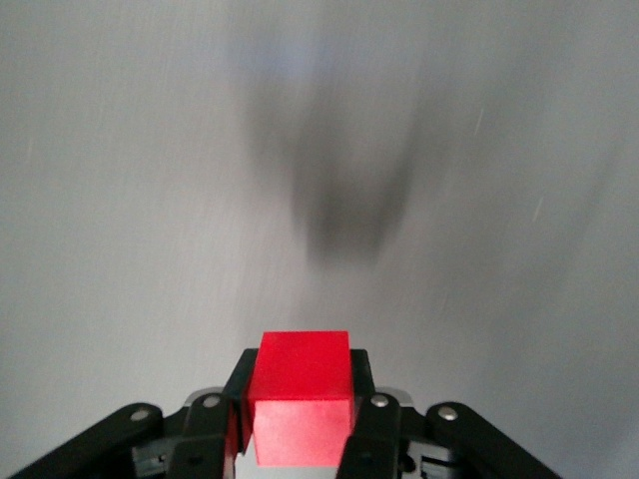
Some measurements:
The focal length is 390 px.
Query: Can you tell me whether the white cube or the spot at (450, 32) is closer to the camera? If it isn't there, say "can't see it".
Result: can't see it
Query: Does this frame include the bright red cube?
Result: yes
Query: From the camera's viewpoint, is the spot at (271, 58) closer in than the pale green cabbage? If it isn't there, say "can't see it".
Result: can't see it
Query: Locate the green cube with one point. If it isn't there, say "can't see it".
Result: can't see it
